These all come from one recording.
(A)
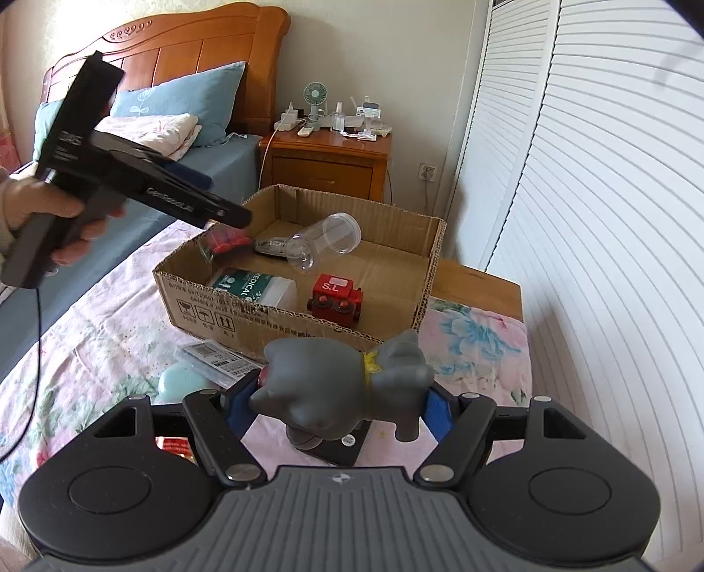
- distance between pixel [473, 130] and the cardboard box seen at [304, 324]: 128.9 cm.
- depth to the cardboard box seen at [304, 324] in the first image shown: 25.2 cm.
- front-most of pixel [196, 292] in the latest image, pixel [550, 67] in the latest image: Pixel [196, 292] in the latest image.
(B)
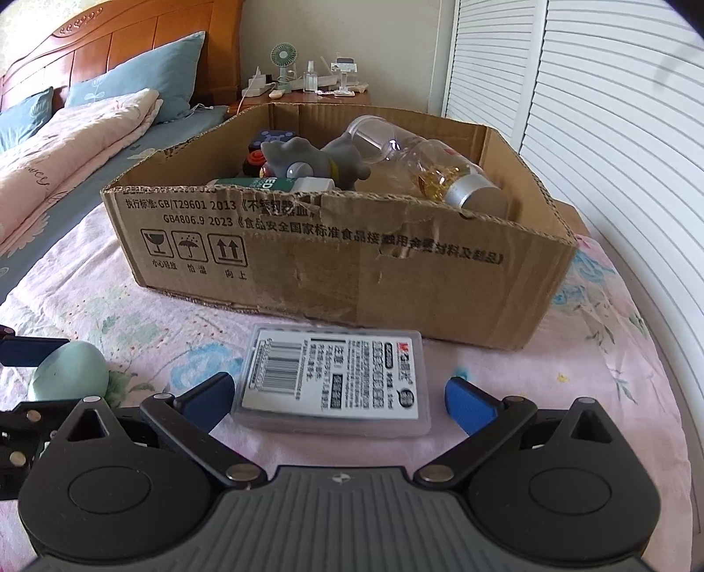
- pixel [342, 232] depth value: 13.7 cm.
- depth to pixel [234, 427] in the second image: 13.7 cm.
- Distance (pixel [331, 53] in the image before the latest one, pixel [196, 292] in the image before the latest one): 137.3 cm.
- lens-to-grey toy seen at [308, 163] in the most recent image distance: 20.2 cm.
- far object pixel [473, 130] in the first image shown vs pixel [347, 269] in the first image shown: Pixel [473, 130] in the first image shown.
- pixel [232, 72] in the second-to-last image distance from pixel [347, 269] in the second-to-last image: 116.3 cm.
